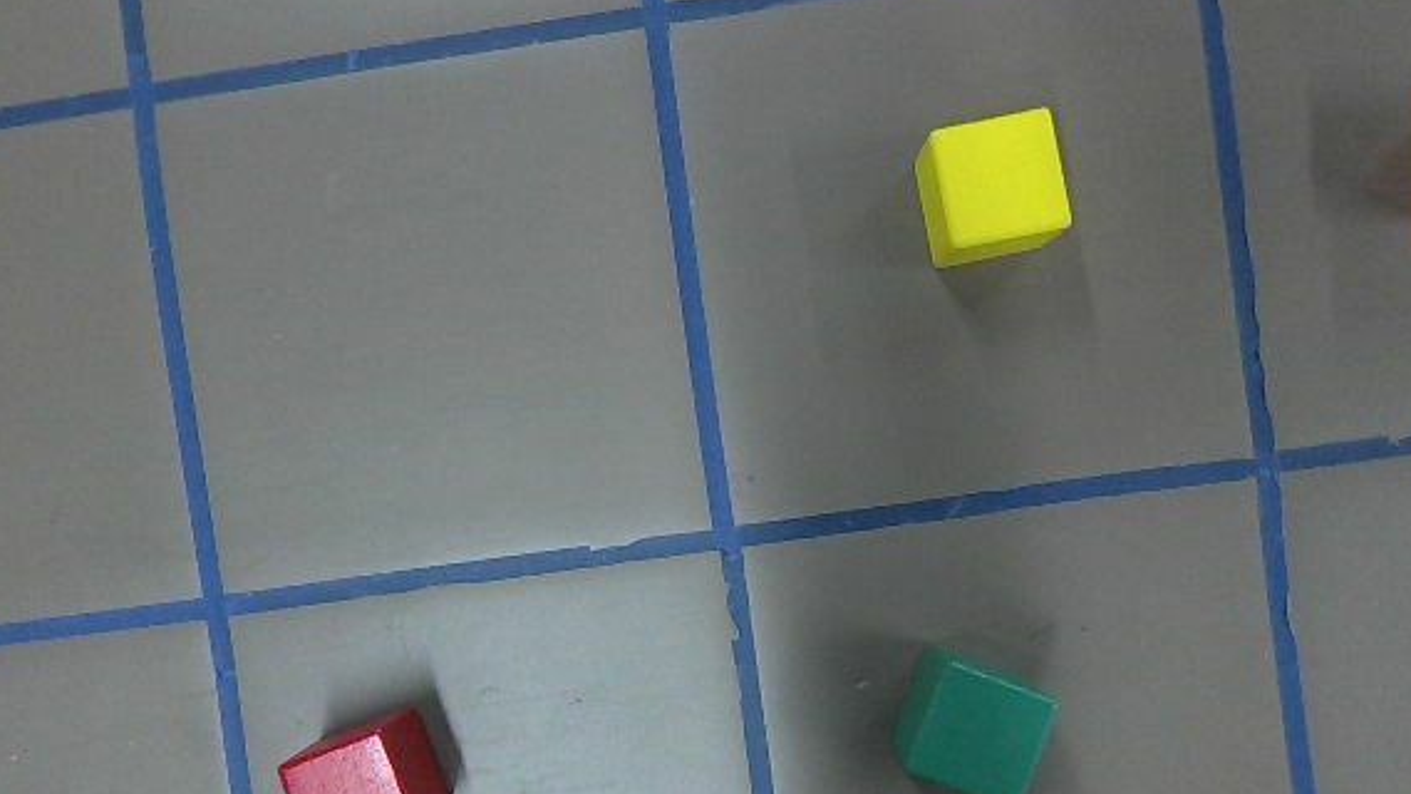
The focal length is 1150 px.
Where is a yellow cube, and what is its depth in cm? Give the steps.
Location: (990, 174)
Edges: (979, 120), (1005, 253)
Size in pixels = √((1005 - 979)² + (253 - 120)²) = 136 px
Real size ≈ 5.5 cm
Distance from the camera = focal length · real size / size in pixels = 1150 · 5.5 / 136 = 46.5 cm
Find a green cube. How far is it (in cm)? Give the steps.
Location: (973, 728)
Edges: (905, 703), (1041, 751)
Size in pixels = √((1041 - 905)² + (751 - 703)²) = 144 px
Real size ≈ 5.7 cm
Distance from the camera = focal length · real size / size in pixels = 1150 · 5.7 / 144 = 45.5 cm
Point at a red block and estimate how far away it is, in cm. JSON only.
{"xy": [368, 790], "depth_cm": 48.1}
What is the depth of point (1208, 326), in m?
0.509
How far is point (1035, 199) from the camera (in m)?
0.461
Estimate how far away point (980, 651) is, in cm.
51.5
